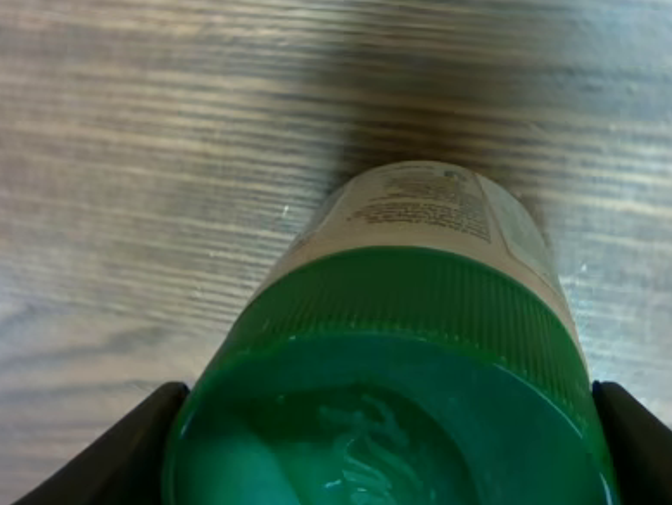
Before approaching the green lid, how far must I move horizontally and vertically to be lined up? A rough figure will do.
Left by 0.00 meters and up by 0.02 meters
